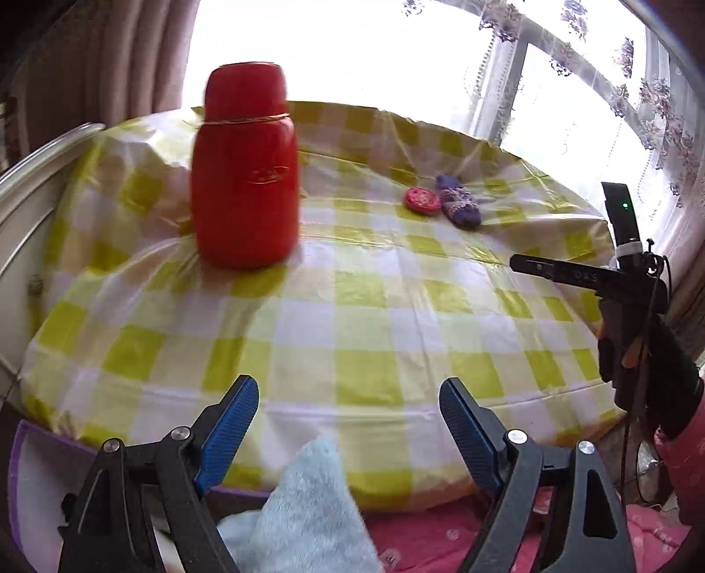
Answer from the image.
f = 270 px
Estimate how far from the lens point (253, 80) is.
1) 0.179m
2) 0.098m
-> 1
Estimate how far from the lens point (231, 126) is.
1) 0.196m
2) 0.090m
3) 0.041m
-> 1
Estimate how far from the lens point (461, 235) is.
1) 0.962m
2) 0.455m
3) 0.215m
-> 2
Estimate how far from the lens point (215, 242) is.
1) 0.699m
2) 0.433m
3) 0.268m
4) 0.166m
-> 3
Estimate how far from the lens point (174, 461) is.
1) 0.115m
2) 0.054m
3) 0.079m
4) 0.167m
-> 2
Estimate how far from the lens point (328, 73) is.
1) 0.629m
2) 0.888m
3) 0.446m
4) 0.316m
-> 3
